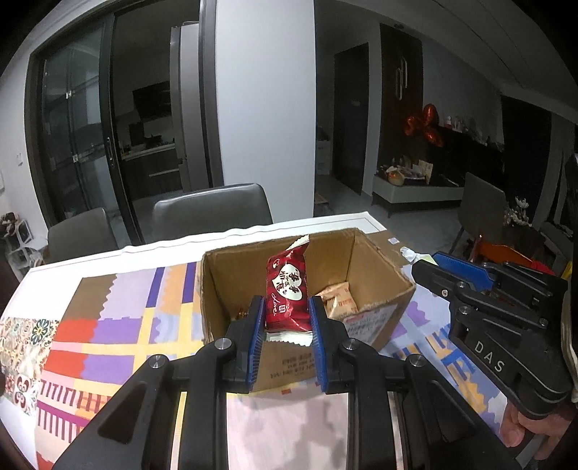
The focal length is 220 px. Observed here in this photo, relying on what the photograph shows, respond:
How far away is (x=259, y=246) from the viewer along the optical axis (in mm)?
305

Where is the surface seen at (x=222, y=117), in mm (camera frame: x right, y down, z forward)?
(-367, -735, 1084)

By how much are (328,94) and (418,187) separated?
6.865ft

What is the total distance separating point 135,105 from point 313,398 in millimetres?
3820

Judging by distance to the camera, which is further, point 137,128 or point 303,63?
point 137,128

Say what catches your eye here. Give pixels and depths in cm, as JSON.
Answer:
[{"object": "open cardboard box", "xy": [375, 275], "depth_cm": 30.3}, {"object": "red snack packet", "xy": [287, 289], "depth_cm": 11.4}, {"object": "patterned tablecloth", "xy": [108, 325], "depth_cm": 33.4}]

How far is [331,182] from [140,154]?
9.722 feet

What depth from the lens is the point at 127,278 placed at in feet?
1.51

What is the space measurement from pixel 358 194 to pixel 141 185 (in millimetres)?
3201

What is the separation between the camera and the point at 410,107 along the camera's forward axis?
6.358 ft

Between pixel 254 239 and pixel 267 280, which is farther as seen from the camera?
pixel 254 239

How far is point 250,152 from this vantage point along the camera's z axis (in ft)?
4.08

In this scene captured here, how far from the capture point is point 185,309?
1.292ft

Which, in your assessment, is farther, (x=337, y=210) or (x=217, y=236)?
(x=337, y=210)

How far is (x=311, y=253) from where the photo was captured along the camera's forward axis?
336 millimetres

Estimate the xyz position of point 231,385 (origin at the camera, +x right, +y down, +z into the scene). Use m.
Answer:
(-0.019, 0.049, 0.065)

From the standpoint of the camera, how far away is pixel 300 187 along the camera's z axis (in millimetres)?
1459

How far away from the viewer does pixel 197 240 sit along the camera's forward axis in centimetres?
60.4
